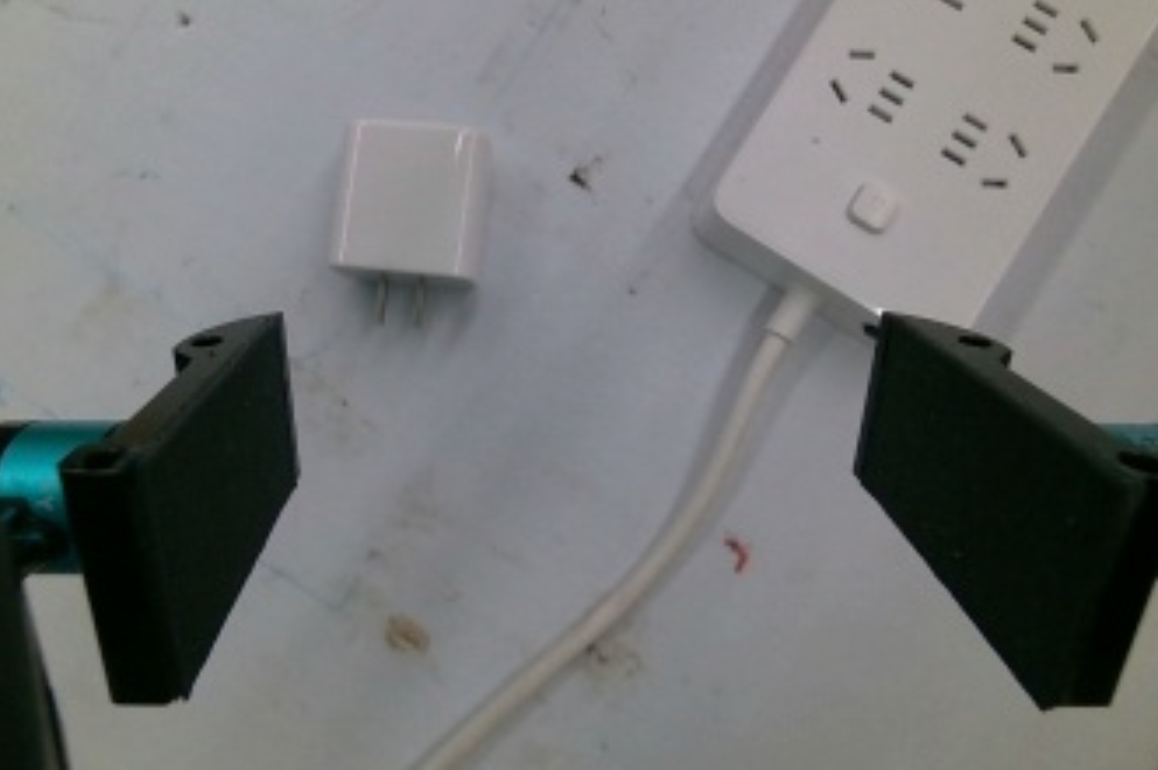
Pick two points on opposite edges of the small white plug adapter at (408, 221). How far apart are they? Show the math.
True span ≈ 4.6 cm
Edges: (337, 211), (482, 232)
Span in pixels = √((482 − 337)² + (232 − 211)²) = 147 px
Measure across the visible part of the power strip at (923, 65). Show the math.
True span ≈ 8.6 cm
Edges: (829, 9), (1079, 157)
Span in pixels = √((1079 − 829)² + (157 − 9)²) = 291 px
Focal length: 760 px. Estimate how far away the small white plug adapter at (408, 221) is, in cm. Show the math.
Depth = focal length × true span ÷ span in pixels = 760 × 4.6 ÷ 147 = 23.8 cm
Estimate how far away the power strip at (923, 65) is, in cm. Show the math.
Depth = focal length × true span ÷ span in pixels = 760 × 8.6 ÷ 291 = 22.5 cm
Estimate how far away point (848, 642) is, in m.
0.240
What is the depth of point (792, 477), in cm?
24.6
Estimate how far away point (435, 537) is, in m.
0.250
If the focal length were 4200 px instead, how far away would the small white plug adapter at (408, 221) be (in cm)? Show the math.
Depth = focal length × true span ÷ span in pixels = 4200 × 4.6 ÷ 147 = 131.4 cm
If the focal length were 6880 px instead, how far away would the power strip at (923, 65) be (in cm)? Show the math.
Depth = focal length × true span ÷ span in pixels = 6880 × 8.6 ÷ 291 = 203.3 cm
